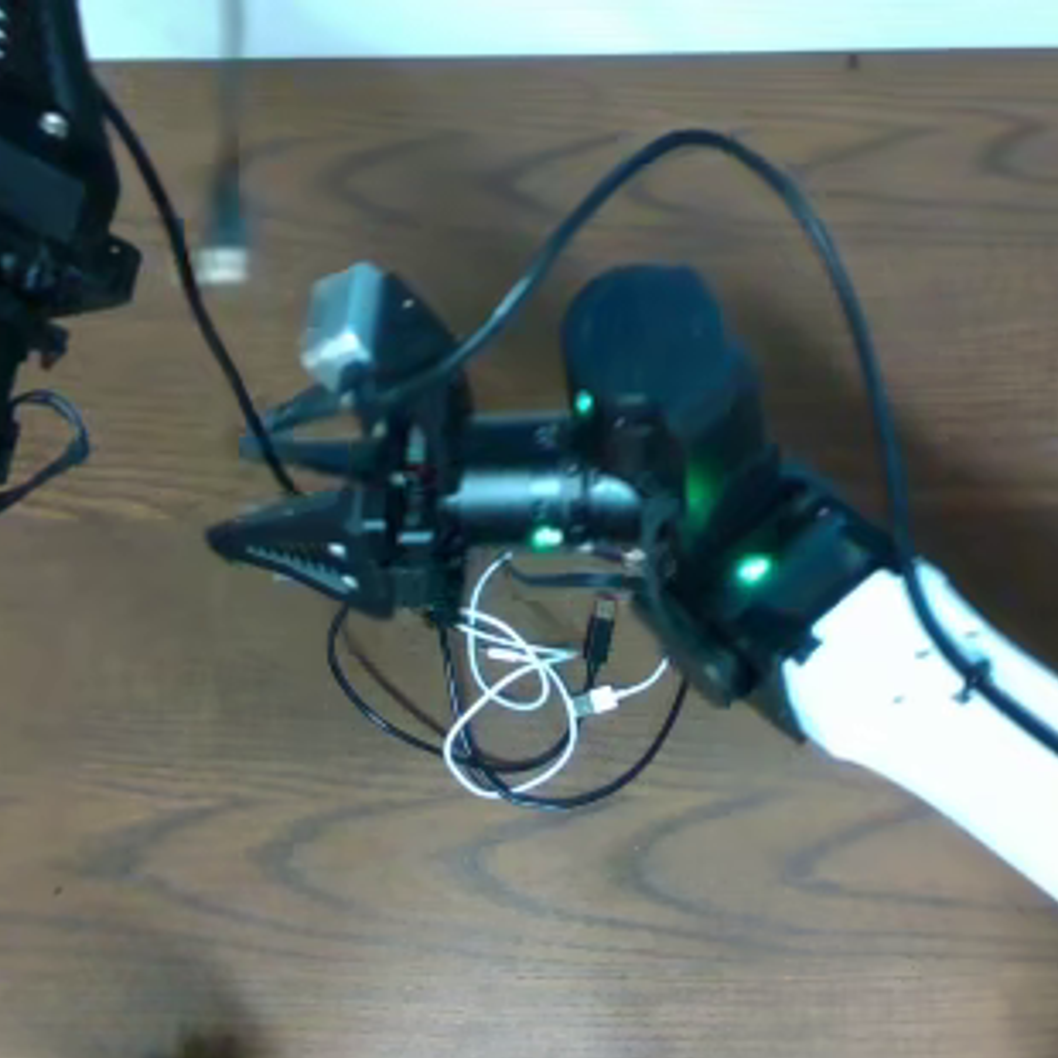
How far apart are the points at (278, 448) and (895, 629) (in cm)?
27.5
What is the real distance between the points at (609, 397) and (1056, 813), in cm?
19.6
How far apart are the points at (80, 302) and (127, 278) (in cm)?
2.1
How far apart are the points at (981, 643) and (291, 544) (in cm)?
27.6
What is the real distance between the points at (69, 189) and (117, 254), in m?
0.030
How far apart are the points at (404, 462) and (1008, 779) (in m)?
0.251
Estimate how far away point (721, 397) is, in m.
0.520
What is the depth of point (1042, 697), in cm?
49.9
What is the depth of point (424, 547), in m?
0.587
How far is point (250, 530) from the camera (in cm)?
62.7
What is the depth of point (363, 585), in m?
0.626
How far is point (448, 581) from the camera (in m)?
0.616
